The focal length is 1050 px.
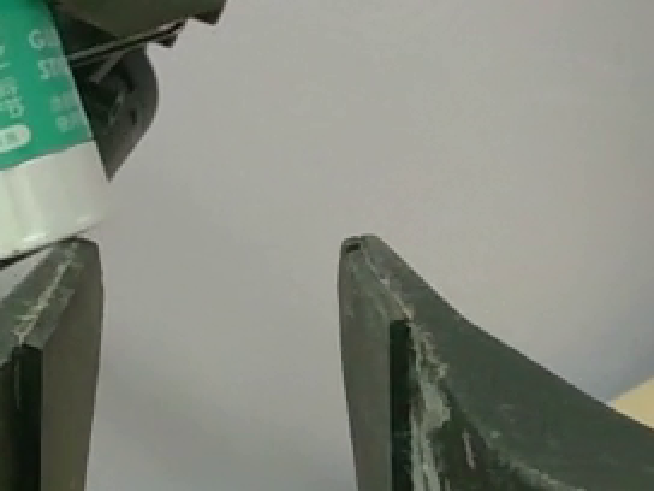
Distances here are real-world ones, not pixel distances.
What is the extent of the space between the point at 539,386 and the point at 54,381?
0.047 metres

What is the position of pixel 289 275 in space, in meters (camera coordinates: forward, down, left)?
(0.763, 0.020, 0.029)

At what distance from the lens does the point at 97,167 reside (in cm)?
14.8

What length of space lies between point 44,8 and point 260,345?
2.146 feet

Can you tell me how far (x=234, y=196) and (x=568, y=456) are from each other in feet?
2.162

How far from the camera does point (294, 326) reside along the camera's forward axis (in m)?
0.781

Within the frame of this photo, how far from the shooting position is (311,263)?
759 mm

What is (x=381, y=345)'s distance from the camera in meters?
0.120

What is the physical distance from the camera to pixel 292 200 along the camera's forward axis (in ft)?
2.424

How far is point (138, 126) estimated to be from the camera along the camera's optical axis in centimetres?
35.2

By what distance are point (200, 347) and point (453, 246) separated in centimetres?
20.1

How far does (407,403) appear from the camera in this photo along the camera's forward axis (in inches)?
4.08

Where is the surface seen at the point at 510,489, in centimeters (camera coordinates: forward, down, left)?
(7.4, 1.6, -1.2)

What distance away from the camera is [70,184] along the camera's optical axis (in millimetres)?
143

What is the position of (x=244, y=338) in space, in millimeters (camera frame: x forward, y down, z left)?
(784, 67, 64)

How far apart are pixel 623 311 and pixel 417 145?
0.198m

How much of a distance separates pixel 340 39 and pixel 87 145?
1.837 feet

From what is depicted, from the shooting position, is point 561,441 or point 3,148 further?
point 3,148

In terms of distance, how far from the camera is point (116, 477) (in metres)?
0.835
